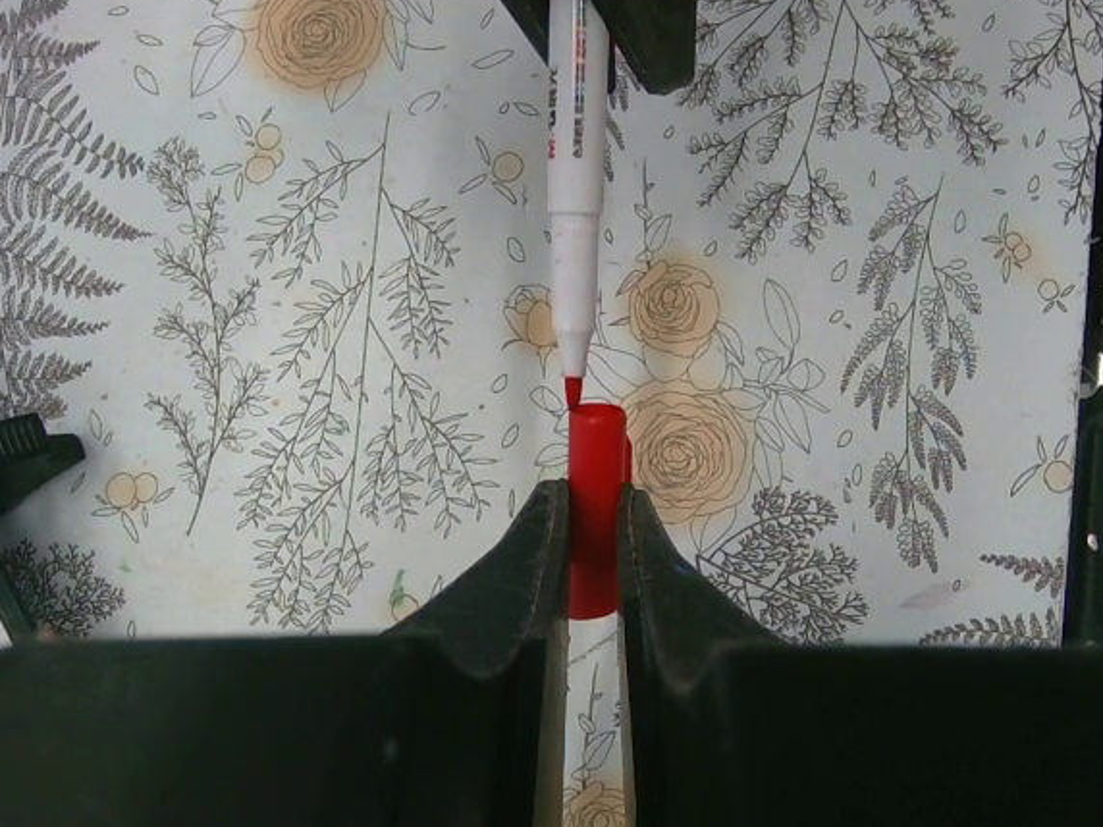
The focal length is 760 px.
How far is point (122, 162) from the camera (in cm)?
23.4
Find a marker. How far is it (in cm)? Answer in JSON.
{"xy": [575, 27], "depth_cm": 12.3}
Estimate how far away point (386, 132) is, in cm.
22.8
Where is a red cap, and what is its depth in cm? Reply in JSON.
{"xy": [598, 477], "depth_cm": 14.0}
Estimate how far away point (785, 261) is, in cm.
21.6
